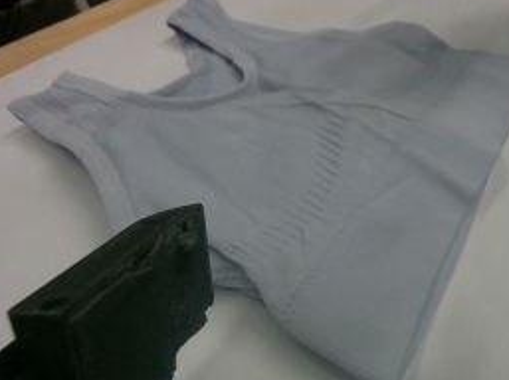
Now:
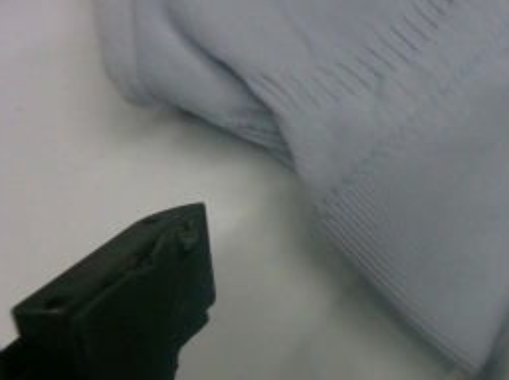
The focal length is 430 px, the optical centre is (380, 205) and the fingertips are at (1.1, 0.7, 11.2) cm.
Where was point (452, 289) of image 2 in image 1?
[369, 346]
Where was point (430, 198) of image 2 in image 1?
[346, 296]
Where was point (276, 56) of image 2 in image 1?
[235, 232]
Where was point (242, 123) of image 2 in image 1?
[220, 276]
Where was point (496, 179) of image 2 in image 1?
[383, 275]
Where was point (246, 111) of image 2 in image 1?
[222, 269]
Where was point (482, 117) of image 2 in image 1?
[367, 240]
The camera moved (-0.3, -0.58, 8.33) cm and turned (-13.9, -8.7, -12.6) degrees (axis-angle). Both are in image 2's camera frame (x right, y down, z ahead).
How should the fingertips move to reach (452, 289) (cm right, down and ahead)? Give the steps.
In image 1: (369, 346)
Lens distortion: small
Without the rotation = (369, 346) rotated by (13.9, 8.7, 12.6) degrees = (415, 239)
Parallax in y = 239 − 289 = -50 px
Pixels from centre = 239 − 205 = 34 px
Depth = (focal length × move down − pixels from centre × move ahead) / parallax = (430 × (-0.58) − 34 × 8.33) / (-50) = (-249.4 − 283.22) / (-50) = -532.62 / (-50) = 10.7 cm
Right of the camera = (x − centre x) × depth / focal length = (452 − 380) × 10.7 / 430 = 1.8 cm
Down from the camera = (y − centre y) × depth / focal length = (289 − 205) × 10.7 / 430 = 2.1 cm
From the fingertips = (right, down, depth) − fingertips = (1.8, 2.1, 10.7) − (1.1, 0.7, 11.2) = (0.7, 1.4, -0.5) cm
Would closing now pinch that exact spot? maybe
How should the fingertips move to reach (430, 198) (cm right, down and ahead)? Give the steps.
In image 1: (346, 296)
Lens distortion: small
Without the rotation = (346, 296) rotated by (13.9, 8.7, 12.6) degrees = (404, 189)
Parallax in x = 404 − 430 = -26 px
Pixels from centre = 404 − 380 = 24 px
Depth = (focal length × move right − pixels from centre × move ahead) / parallax = (430 × (-0.3) − 24 × 8.33) / (-26) = (-129 − 199.92) / (-26) = -328.92 / (-26) = 12.7 cm
Right of the camera = (x − centre x) × depth / focal length = (430 − 380) × 12.7 / 430 = 1.5 cm
Down from the camera = (y − centre y) × depth / focal length = (198 − 205) × 12.7 / 430 = -0.2 cm
From the fingertips = (right, down, depth) − fingertips = (1.5, -0.2, 12.7) − (1.1, 0.7, 11.2) = (0.4, -0.9, 1.5) cm
Would closing now pinch that exact spot? no
